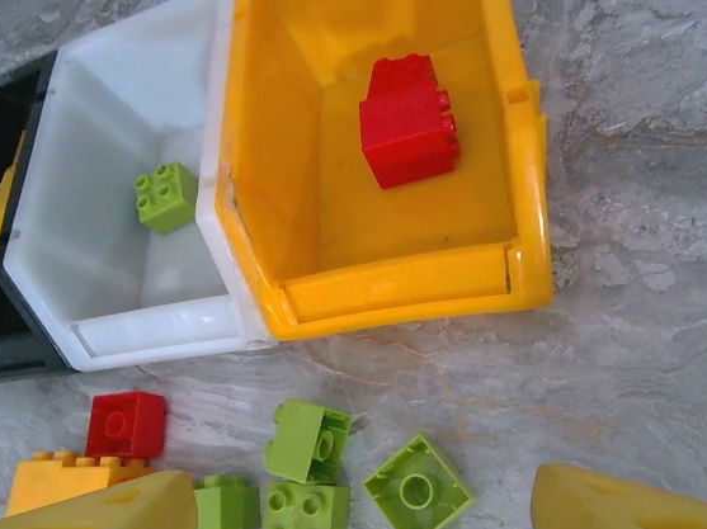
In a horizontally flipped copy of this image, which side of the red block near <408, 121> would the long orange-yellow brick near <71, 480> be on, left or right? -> Right
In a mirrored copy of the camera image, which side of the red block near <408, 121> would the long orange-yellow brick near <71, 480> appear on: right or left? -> Right
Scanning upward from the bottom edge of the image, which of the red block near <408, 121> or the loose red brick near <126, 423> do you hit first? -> The loose red brick
